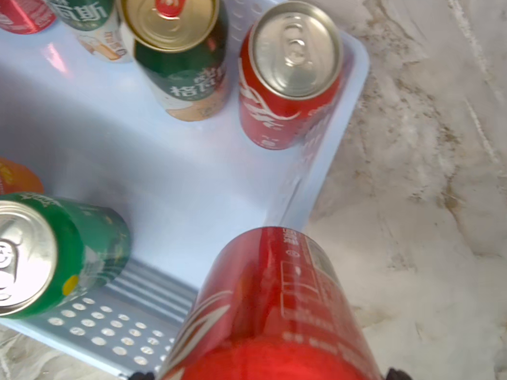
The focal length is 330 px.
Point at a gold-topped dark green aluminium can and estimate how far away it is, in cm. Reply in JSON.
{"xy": [169, 1], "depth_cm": 17.9}
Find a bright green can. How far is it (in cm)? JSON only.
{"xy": [31, 248], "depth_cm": 16.7}
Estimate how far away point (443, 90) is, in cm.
32.4
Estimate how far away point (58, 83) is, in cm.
28.0
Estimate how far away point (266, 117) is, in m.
0.211
